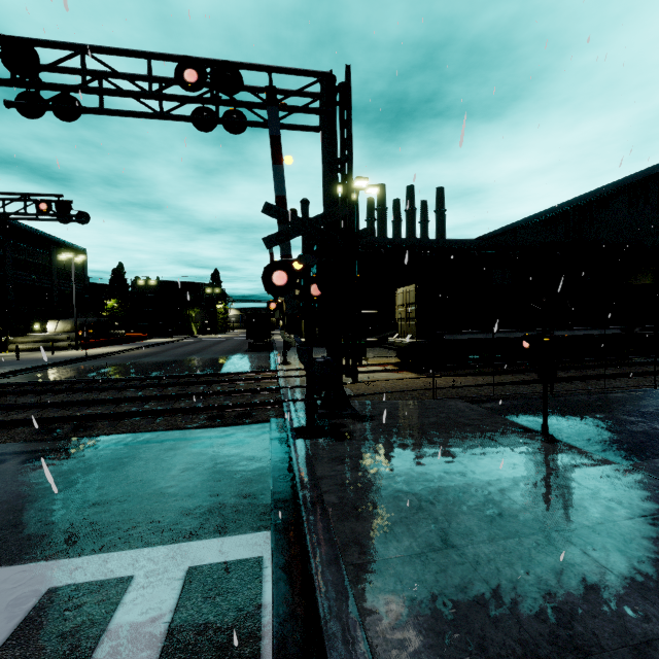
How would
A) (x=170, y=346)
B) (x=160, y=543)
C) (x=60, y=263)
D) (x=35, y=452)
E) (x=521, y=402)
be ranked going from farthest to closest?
1. (x=60, y=263)
2. (x=170, y=346)
3. (x=521, y=402)
4. (x=35, y=452)
5. (x=160, y=543)

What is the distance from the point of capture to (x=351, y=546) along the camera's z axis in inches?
144

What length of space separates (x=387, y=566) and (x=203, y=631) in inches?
70.6

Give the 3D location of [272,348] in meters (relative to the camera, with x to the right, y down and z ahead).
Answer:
(-5.85, 1.95, 33.75)

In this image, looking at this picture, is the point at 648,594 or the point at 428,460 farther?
the point at 428,460

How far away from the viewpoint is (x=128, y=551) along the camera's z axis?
13.3 feet

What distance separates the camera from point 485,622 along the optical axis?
106 inches

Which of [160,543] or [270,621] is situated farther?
[160,543]

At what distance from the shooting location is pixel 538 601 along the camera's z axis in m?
2.89

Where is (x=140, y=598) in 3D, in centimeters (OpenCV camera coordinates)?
(-192, 273, 334)

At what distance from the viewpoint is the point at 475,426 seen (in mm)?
7547

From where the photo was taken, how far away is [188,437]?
319 inches

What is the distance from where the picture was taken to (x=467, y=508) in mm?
4332

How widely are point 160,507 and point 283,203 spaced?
603 cm

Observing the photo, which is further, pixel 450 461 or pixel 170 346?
pixel 170 346

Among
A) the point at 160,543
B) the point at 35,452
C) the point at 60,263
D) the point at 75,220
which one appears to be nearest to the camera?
the point at 160,543

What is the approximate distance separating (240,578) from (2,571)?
2.77 metres

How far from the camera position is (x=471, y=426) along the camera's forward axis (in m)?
7.55

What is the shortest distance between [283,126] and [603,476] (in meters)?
10.2

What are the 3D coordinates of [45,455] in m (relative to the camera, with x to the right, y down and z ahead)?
(-6.15, 2.73, 7.14)

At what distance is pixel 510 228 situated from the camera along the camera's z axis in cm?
4681

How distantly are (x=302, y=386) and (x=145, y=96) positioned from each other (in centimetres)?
947

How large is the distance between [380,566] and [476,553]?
1.05 meters
